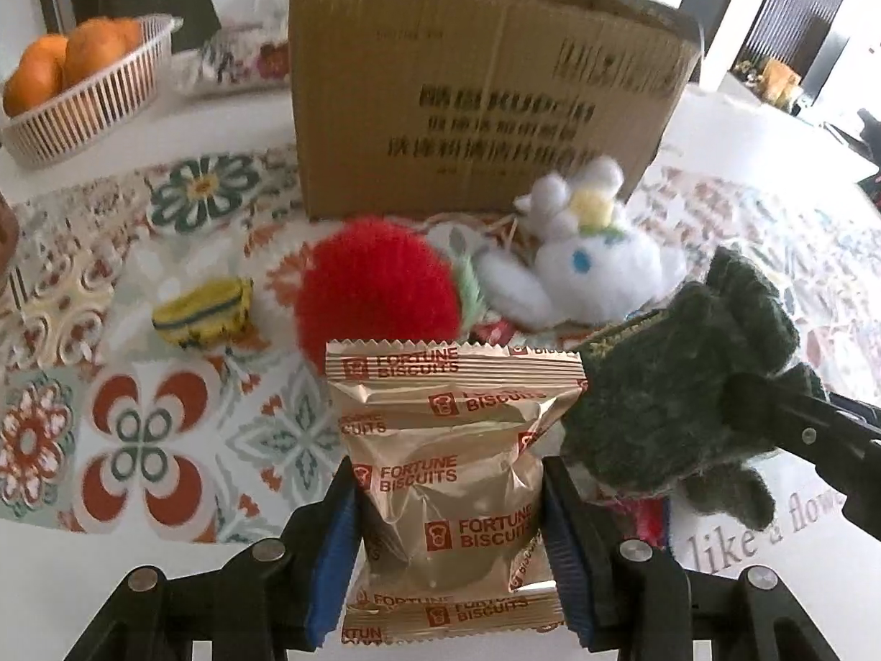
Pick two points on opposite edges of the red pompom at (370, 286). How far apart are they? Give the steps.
Real size: about 6.9 cm
Edge pixels: (295, 303), (451, 269)
Apparent size = sqrt((451 - 295)^2 + (303 - 269)^2) = 160 px
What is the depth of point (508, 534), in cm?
10.2
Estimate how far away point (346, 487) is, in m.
0.101
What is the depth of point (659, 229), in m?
0.323
